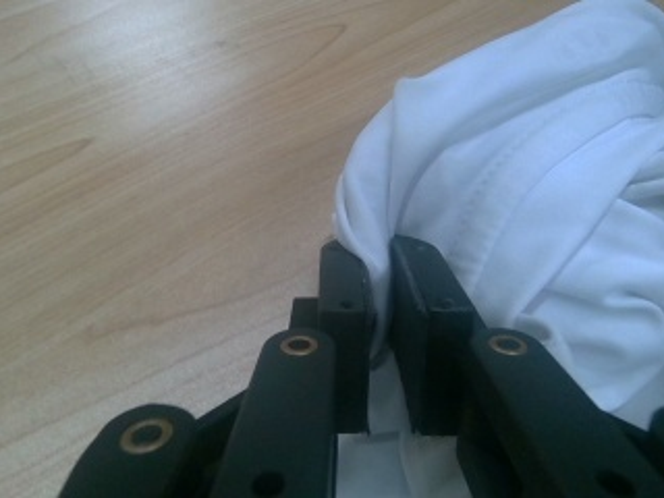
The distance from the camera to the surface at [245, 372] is 11 cm.
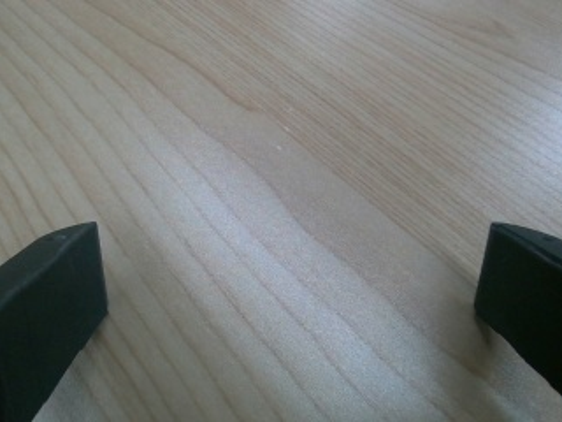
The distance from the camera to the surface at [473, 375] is 9 cm.
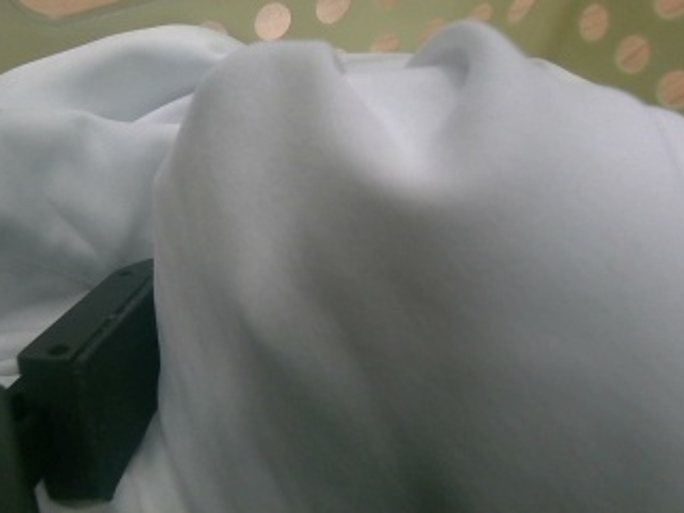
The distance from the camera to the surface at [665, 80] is 12 cm.
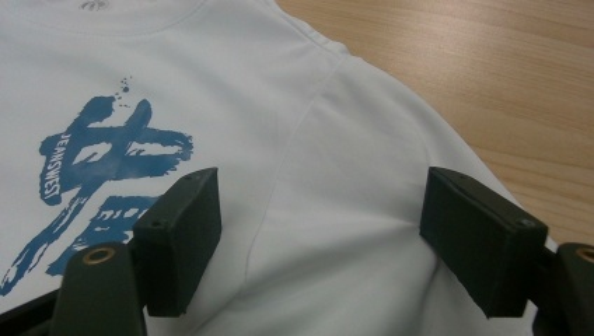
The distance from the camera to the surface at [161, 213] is 7 cm.
